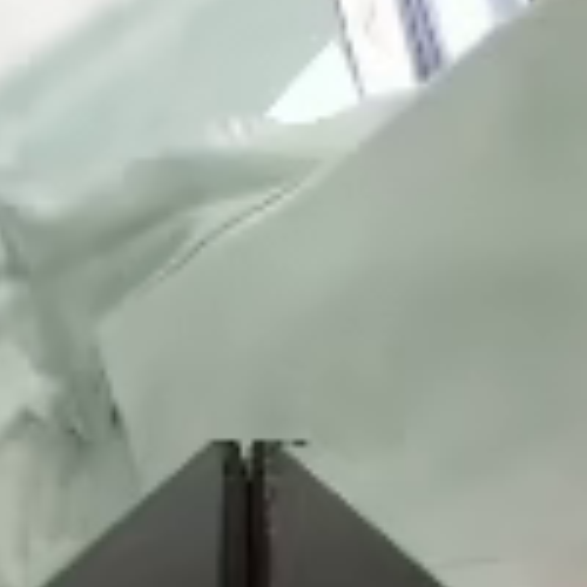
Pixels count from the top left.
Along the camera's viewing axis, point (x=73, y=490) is 21 inches out.
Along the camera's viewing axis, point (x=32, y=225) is 20 inches out.
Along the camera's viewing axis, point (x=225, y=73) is 26 inches out.
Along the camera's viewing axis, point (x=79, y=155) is 22 inches out.
